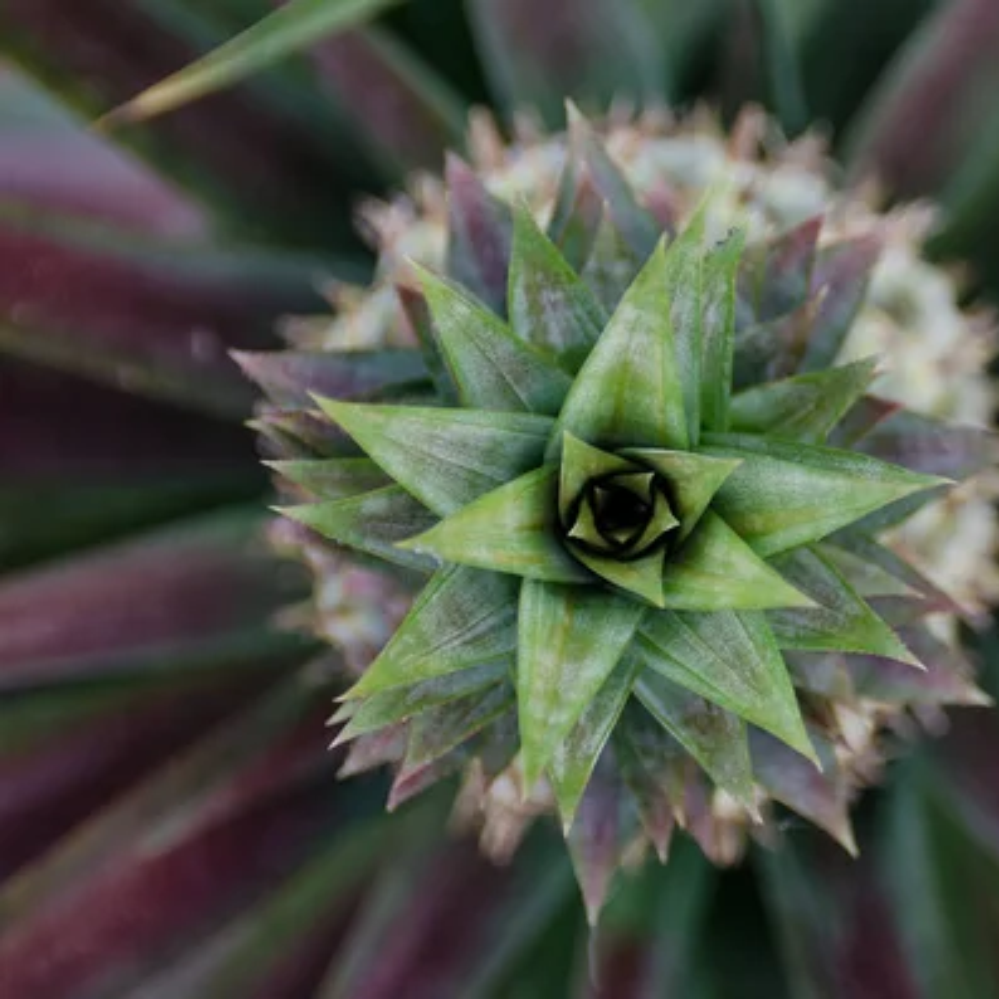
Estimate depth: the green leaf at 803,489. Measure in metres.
Its depth is about 0.256 m.
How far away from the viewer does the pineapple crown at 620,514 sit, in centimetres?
Estimated at 27.0 cm.
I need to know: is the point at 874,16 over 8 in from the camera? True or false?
true
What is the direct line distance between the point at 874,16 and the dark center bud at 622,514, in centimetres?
That's roughly 15.9 cm.
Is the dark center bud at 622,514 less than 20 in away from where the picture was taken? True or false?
true
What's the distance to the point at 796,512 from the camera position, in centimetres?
25.5 cm from the camera.
